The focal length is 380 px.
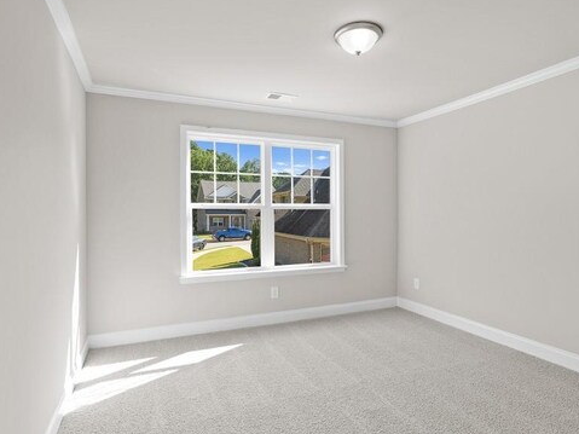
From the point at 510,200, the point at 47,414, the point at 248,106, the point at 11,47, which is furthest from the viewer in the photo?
the point at 248,106

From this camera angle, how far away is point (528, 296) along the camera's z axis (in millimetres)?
3421

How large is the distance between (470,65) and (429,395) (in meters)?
2.57

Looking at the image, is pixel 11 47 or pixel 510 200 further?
pixel 510 200

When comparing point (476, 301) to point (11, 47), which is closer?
point (11, 47)

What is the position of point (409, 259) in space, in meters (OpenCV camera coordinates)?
(1.53, 0.54, 4.89)

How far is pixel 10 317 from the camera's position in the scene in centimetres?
155

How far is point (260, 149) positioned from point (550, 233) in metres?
2.97

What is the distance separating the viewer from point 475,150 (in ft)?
12.9

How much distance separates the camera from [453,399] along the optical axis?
8.56ft

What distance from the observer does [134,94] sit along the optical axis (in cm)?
378

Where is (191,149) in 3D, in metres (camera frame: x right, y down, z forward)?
(-1.05, -0.73, 4.16)

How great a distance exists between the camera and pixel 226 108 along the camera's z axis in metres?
4.18

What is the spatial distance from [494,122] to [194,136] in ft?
9.97

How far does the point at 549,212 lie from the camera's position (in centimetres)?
323

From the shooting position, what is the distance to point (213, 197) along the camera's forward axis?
4218 millimetres

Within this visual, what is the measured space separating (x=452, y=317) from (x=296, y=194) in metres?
2.26

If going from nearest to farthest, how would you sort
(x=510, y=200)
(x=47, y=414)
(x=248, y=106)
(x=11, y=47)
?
(x=11, y=47) → (x=47, y=414) → (x=510, y=200) → (x=248, y=106)

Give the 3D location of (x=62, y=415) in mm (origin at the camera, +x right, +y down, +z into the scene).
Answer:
(-1434, 1253, 2439)

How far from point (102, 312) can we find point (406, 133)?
4.04 metres

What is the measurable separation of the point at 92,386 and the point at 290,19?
9.62ft

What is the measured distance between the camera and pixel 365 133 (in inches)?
193

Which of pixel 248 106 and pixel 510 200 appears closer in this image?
pixel 510 200
